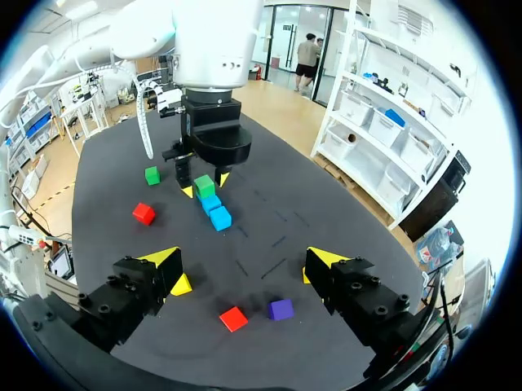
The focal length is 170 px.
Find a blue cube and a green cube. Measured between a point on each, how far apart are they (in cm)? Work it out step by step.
Blue cube: at (220, 216), depth ≈ 30.2 cm
Green cube: at (205, 189), depth ≈ 30.9 cm
Gap in the image plane ≈ 5.6 cm
Depth gap = 30.9 − 30.2 = 0.7 cm
Straight-line distance = √(gap in the image plane² + depth gap²) = √(5.6² + 0.7²) = 5.6 cm
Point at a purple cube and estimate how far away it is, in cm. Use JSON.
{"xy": [280, 309], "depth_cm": 20.2}
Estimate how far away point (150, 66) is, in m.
2.19
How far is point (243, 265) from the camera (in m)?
0.28
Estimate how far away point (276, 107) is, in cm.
250.7
